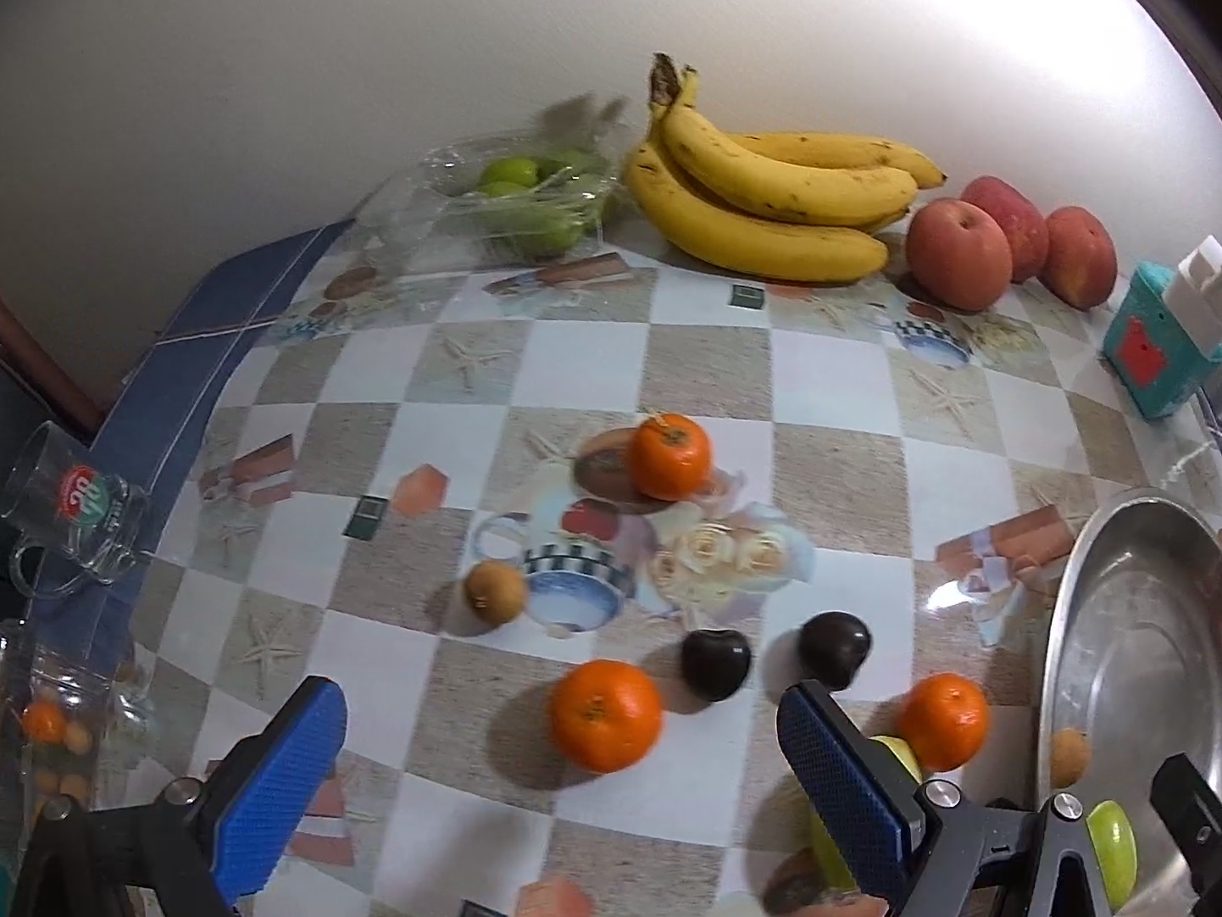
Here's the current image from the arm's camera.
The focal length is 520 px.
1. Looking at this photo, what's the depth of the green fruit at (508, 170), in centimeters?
34.1
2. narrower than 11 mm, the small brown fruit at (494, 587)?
no
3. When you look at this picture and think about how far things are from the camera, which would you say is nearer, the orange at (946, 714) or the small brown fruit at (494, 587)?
orange
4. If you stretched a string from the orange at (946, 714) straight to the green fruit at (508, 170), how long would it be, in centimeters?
43.9
